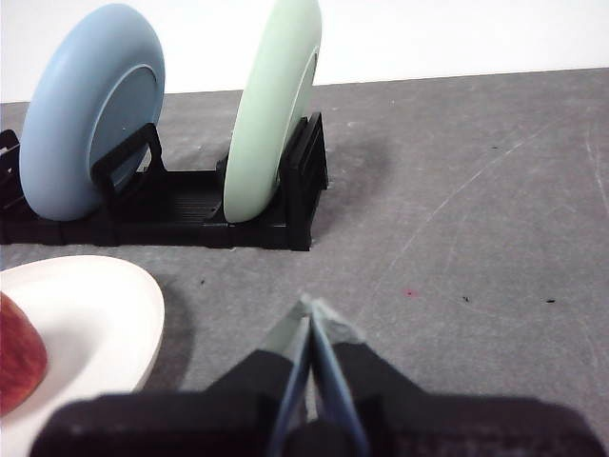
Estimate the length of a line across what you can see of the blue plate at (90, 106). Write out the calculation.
Physical size ≈ 17.9 cm
Opposite edges: (27, 202), (149, 24)
Size in pixels = √((149 − 27)² + (202 − 24)²) = 216 px
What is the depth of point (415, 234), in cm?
35.8
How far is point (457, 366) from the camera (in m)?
0.25
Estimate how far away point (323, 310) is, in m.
0.12
